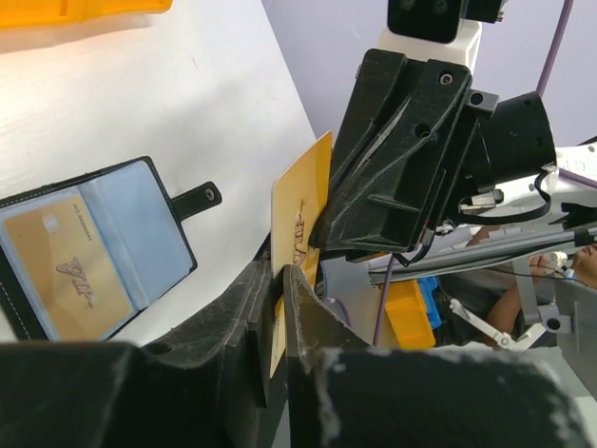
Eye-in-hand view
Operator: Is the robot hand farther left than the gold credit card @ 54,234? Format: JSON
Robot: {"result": false}
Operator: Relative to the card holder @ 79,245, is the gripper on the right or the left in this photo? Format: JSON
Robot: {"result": "right"}
